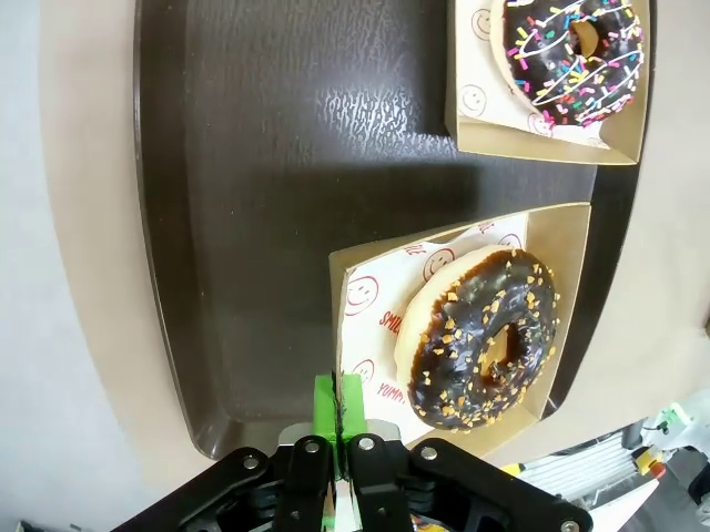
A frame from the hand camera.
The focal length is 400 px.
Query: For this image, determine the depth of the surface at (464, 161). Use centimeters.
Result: 21.6
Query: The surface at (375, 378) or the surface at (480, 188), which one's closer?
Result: surface at (375, 378)
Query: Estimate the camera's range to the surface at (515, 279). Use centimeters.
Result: 15.6
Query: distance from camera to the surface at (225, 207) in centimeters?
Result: 20.5
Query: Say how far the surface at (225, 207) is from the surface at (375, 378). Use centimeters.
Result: 11.6
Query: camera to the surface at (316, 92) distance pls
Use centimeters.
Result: 18.6
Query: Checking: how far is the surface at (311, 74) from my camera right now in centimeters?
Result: 18.2
